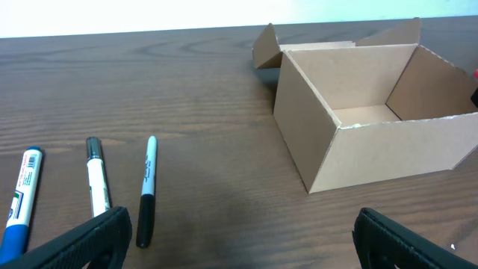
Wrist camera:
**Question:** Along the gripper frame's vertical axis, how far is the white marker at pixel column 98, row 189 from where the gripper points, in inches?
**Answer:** down by 3.2 inches

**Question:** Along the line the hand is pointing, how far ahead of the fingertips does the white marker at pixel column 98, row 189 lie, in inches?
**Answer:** 4.7 inches

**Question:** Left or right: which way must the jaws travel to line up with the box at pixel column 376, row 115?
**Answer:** right

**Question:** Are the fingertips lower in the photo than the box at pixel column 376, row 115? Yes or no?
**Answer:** yes

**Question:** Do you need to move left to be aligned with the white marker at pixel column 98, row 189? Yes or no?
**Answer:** yes

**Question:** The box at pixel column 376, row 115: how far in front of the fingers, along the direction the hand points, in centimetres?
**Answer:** 26.9 centimetres

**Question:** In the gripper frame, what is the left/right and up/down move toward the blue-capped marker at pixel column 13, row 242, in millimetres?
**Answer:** left by 190 millimetres and down by 98 millimetres

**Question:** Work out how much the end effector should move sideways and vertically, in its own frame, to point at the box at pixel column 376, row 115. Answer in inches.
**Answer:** right by 8.0 inches and down by 2.4 inches

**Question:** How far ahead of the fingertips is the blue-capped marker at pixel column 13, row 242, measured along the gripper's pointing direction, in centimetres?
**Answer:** 7.1 centimetres

